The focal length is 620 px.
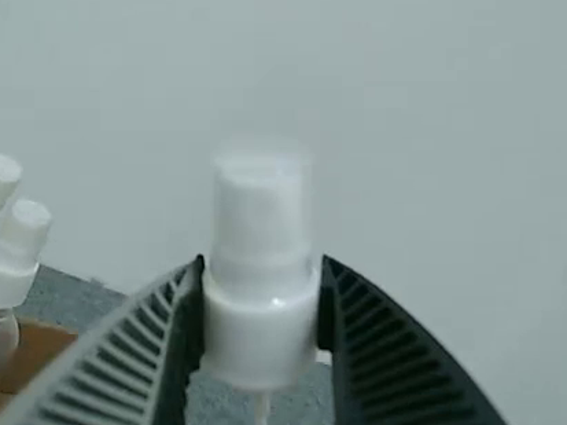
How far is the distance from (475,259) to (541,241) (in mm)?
96

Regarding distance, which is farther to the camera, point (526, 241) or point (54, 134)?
point (526, 241)

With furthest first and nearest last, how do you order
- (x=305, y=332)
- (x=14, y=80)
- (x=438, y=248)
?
(x=438, y=248) → (x=14, y=80) → (x=305, y=332)

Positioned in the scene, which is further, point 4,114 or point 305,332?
point 4,114

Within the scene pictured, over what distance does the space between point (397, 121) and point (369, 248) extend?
160 millimetres

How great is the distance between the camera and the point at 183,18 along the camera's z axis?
1.715 ft

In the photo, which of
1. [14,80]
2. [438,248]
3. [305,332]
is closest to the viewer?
[305,332]

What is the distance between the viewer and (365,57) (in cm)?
59.9

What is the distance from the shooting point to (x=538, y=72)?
0.662 metres

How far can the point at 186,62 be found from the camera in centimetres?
54.4

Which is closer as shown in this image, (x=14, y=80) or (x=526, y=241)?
(x=14, y=80)

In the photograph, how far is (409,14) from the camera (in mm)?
587

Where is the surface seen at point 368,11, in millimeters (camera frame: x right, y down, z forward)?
(80, -189, 574)

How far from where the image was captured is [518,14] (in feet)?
2.028

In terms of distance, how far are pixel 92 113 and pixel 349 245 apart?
1.068ft

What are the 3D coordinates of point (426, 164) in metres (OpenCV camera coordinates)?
(0.160, -0.054, 0.689)

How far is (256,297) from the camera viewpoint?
118 millimetres

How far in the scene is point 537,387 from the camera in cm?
89.9

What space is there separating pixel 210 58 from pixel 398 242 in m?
0.326

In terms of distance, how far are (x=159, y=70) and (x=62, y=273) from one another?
0.212 m

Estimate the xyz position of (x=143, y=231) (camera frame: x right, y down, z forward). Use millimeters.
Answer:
(-138, 19, 615)

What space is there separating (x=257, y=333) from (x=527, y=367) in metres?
0.886

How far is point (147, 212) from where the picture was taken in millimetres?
607
